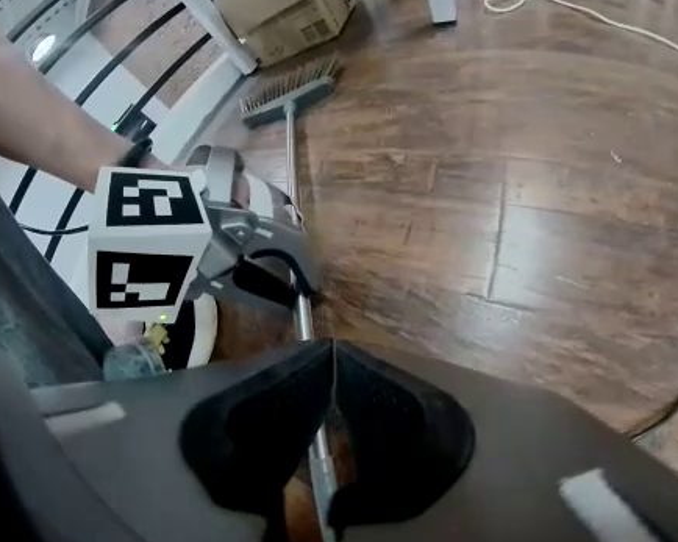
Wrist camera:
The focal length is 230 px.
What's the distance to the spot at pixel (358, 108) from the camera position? 13.5 in
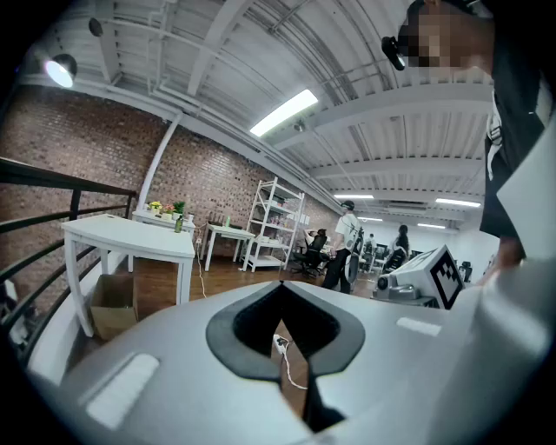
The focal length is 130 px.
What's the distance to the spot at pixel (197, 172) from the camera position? 84.3 in
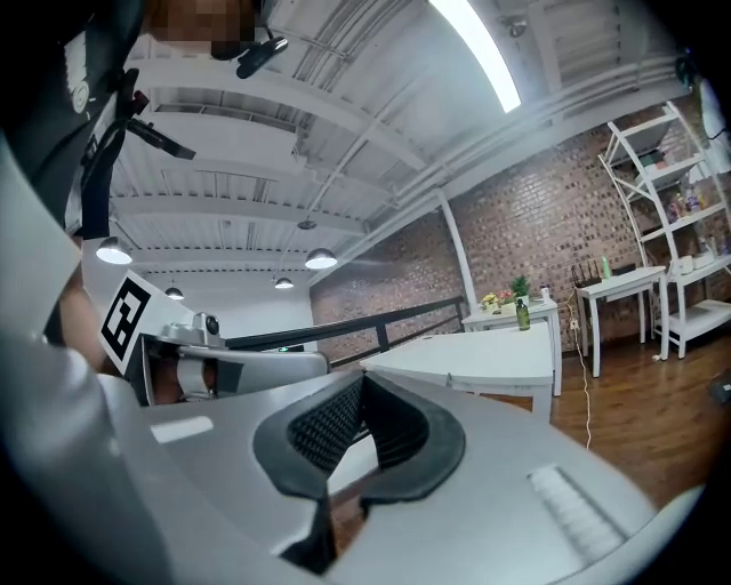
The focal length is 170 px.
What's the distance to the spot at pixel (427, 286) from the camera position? 105.7 in
